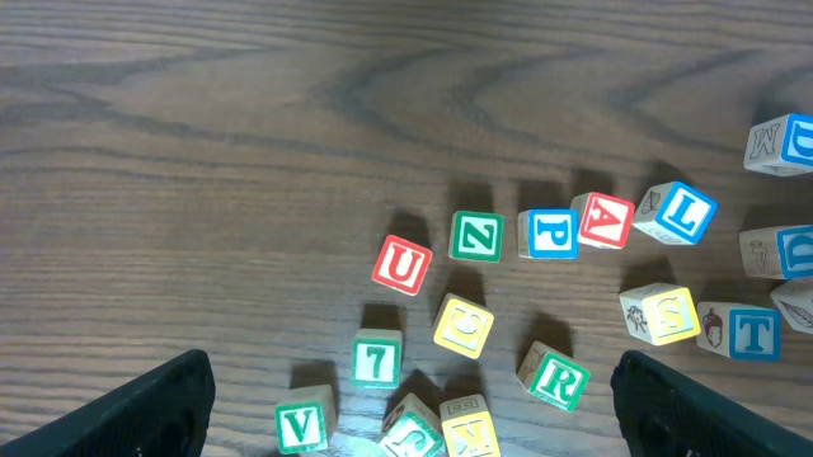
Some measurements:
Query: If a tool must reach the yellow-faced wooden cube at (464,321) from the side facing the yellow block at (670,311), is that left or right, from the camera's view?
A: right B: left
Result: A: right
Query: If this photo were flipped horizontally, which side of the yellow-faced wooden cube at (464,321) would the yellow block at (670,311) appear on, right or left?
A: left B: right
Result: A: left
